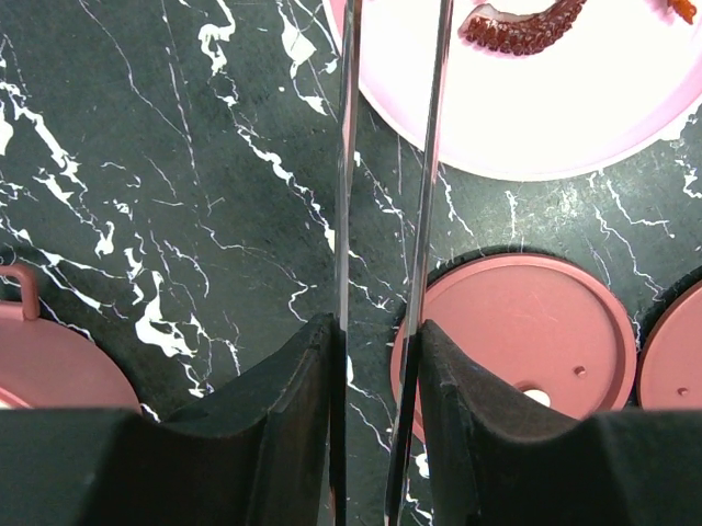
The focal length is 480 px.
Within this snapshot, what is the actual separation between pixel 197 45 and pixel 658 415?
0.27 metres

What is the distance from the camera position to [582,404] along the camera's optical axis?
289 millimetres

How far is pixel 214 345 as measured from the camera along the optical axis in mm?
301

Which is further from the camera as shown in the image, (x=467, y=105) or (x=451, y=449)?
(x=467, y=105)

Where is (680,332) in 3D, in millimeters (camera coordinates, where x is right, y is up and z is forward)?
(198, -42, 269)

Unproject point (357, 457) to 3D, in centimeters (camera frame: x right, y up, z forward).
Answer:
(0.5, -13.2, 32.0)

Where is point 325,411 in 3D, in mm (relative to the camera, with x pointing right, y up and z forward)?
(-6, -38, 123)

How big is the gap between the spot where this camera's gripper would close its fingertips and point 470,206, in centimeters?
13.6

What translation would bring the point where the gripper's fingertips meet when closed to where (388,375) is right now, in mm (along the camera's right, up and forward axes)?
(17, -52, 149)

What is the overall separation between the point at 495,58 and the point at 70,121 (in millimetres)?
227

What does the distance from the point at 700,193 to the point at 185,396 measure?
33.2cm

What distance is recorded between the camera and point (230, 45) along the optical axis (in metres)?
0.25

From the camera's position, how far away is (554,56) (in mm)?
227

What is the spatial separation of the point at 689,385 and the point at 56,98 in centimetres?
40.4

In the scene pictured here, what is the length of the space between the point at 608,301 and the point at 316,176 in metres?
0.18

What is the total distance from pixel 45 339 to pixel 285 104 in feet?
0.64

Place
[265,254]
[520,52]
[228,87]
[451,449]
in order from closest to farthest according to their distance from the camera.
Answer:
[451,449], [520,52], [228,87], [265,254]

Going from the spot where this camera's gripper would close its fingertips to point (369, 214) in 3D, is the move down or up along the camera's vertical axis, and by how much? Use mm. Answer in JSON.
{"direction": "up", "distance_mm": 46}

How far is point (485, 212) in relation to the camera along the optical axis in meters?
0.26

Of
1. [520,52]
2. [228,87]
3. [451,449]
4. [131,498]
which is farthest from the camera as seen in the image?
[228,87]

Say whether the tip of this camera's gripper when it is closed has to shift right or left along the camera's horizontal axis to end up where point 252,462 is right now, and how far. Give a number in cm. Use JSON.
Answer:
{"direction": "left", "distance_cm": 1.9}

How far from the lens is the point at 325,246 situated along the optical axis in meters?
0.28

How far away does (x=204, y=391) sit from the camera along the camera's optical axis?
313 millimetres

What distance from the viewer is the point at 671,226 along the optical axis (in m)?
0.25

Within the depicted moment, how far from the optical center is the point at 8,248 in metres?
0.29

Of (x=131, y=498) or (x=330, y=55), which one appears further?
(x=330, y=55)

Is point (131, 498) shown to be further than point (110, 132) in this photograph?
No
